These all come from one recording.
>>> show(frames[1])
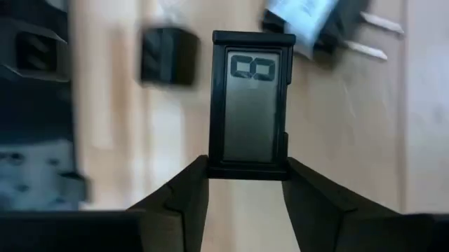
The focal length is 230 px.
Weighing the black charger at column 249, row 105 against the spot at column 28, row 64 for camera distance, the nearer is the black charger at column 249, row 105.
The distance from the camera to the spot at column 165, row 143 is 183 mm.
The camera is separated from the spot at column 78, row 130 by 243 mm.
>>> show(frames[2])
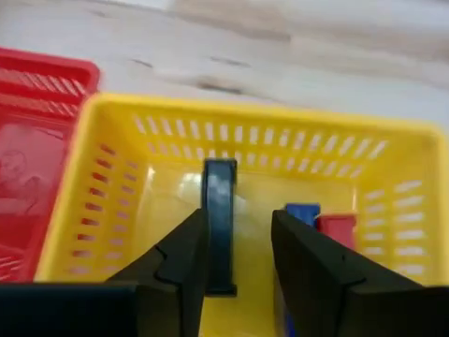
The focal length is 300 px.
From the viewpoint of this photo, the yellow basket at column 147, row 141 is 161 mm away.
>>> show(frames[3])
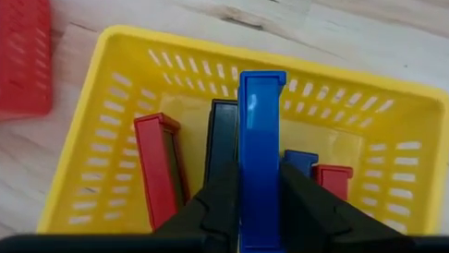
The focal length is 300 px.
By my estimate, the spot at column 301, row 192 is 79 mm from the camera.
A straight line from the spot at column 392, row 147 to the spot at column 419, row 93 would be 37 mm long.
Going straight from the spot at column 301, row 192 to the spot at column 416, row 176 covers 74 mm.
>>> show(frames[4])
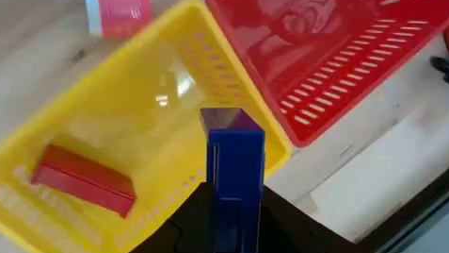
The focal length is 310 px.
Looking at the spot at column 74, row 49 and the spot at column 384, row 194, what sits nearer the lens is the spot at column 74, row 49.
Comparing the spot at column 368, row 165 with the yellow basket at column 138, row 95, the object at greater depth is the spot at column 368, row 165.
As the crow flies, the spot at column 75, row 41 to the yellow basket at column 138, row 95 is 51 mm.
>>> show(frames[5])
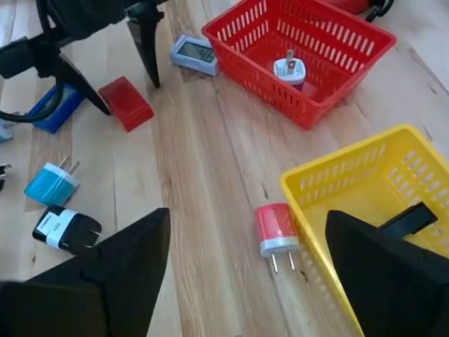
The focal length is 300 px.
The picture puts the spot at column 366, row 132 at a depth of 300 mm.
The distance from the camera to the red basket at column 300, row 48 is 361 mm.
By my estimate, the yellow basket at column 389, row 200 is 262 mm from the camera.
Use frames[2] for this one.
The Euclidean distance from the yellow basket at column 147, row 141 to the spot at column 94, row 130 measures 31 mm.
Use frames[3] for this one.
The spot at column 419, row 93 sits 117 mm from the camera.
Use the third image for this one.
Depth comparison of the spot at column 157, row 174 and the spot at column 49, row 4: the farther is the spot at column 49, row 4.
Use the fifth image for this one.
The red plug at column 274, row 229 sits 231 mm from the camera.
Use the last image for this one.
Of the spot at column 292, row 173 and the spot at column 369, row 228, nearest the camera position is the spot at column 369, row 228.
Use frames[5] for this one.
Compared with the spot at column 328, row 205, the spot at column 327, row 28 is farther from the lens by 57 mm.
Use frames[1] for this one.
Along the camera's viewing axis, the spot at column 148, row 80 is 147 mm out.
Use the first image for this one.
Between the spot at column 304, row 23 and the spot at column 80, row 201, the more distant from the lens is the spot at column 80, row 201.
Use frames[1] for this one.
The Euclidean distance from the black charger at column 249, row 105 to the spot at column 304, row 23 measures 44 mm.
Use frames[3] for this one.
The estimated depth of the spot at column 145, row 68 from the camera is 161 mm.
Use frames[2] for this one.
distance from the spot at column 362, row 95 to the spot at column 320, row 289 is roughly 158 mm
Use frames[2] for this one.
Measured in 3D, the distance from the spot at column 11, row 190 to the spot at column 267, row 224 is 162 mm.
